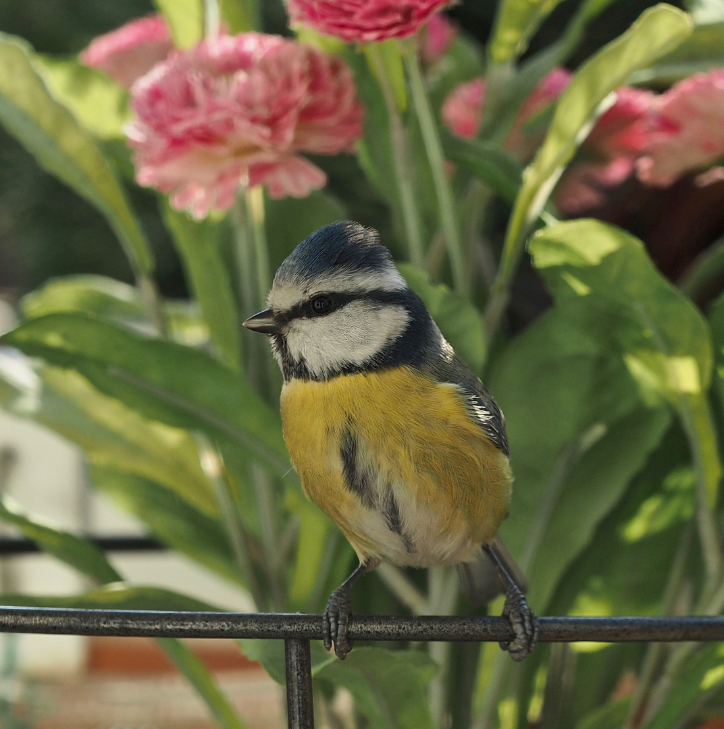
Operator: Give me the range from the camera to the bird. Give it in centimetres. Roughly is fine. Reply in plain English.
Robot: Somewhere near 23 centimetres.
